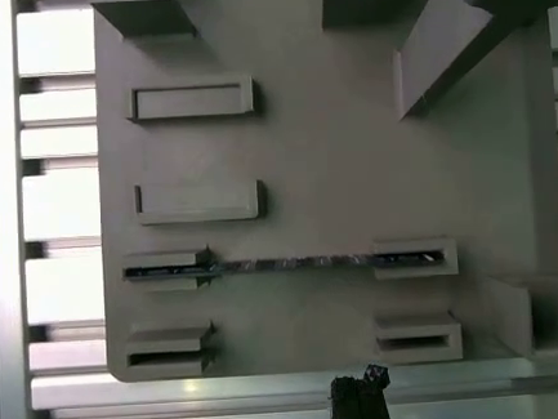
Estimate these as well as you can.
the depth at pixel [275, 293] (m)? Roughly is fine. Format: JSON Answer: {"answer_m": 0.24}
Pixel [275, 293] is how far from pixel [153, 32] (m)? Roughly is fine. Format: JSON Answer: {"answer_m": 0.13}
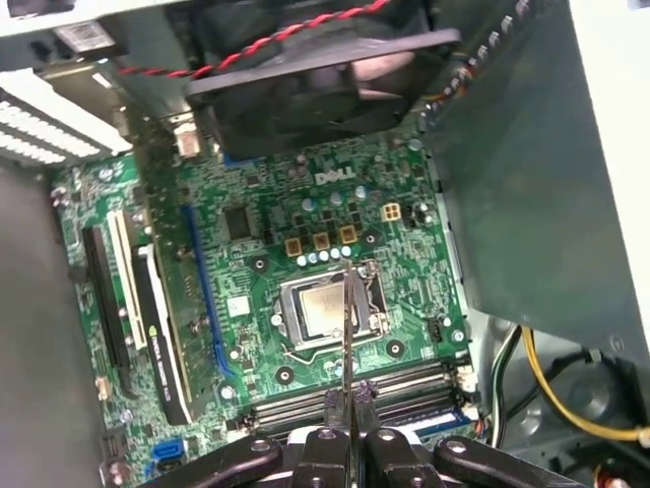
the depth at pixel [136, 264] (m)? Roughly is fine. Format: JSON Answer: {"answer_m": 0.19}
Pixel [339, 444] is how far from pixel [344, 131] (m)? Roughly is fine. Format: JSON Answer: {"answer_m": 0.16}
